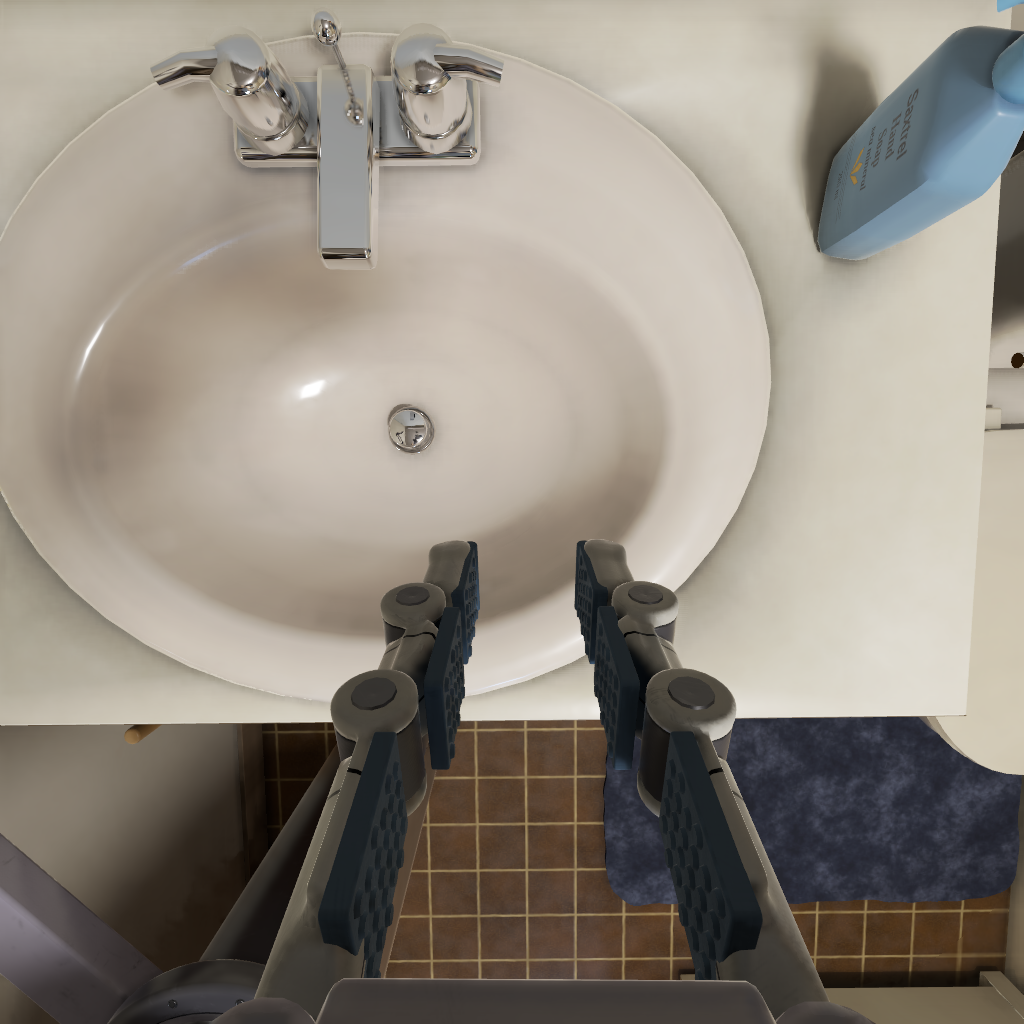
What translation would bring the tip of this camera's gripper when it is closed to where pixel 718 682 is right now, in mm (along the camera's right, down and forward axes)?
(33, 5, -44)

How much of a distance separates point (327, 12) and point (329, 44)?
13 mm

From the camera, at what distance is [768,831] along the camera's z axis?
1.240 metres

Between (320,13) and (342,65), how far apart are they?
1.29 inches

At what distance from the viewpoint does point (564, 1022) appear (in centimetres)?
4.3

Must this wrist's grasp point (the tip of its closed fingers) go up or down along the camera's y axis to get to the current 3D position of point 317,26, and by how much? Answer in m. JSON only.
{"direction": "up", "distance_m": 0.284}

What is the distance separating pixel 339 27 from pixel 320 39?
0.012 m

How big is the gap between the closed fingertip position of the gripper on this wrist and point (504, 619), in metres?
0.257

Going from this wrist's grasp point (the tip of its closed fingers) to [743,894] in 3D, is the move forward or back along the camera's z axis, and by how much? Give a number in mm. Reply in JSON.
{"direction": "back", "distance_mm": 76}

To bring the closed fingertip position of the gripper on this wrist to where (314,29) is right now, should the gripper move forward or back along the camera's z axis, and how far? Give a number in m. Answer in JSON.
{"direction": "forward", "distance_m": 0.144}

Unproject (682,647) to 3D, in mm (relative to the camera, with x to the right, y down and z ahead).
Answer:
(128, 102, 395)

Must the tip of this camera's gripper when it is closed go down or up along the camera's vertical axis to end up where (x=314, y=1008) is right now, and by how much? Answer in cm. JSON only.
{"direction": "down", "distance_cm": 2.9}

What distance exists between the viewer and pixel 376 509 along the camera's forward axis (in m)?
0.511

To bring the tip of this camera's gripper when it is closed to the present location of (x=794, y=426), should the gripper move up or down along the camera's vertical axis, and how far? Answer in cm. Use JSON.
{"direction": "up", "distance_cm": 8.7}

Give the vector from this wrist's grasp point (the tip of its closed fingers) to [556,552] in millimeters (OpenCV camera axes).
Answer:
(33, 8, 297)

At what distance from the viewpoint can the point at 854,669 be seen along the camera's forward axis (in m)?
0.397

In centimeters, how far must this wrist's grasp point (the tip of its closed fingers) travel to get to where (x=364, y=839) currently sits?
7.5

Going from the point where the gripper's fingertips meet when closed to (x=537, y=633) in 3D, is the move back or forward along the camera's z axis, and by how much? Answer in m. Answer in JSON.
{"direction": "forward", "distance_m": 0.244}

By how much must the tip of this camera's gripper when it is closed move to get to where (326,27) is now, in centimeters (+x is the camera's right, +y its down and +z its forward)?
(-10.3, -28.4, 14.3)

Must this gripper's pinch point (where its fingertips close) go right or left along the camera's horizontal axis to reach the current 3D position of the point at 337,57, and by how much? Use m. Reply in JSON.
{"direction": "left", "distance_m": 0.105}
